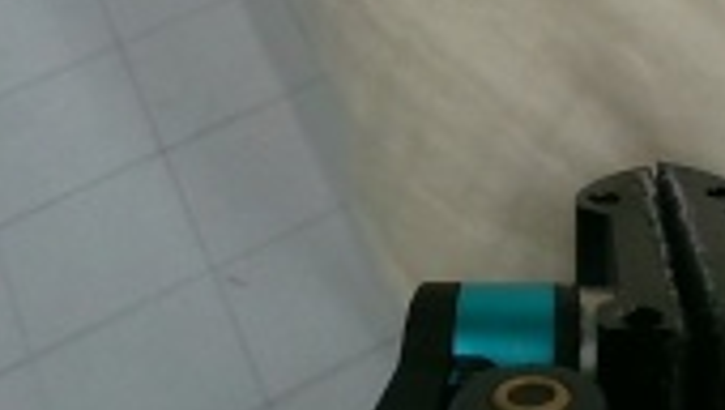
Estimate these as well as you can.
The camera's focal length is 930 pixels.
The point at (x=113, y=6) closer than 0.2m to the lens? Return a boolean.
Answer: true
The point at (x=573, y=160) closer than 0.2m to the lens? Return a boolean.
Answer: true
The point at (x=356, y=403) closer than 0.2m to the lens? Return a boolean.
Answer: true
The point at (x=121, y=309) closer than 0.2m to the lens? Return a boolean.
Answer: true
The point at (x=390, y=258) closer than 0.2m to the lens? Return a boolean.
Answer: true
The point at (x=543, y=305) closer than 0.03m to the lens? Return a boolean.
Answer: false
